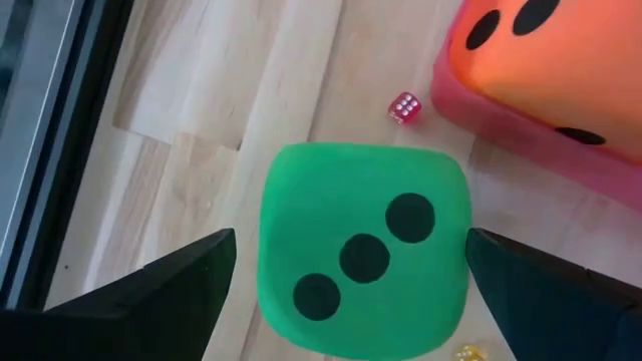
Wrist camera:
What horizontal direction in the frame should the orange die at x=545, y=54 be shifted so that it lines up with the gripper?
left
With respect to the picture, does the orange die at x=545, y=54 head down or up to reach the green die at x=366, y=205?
down
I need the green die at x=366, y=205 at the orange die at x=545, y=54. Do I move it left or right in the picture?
right
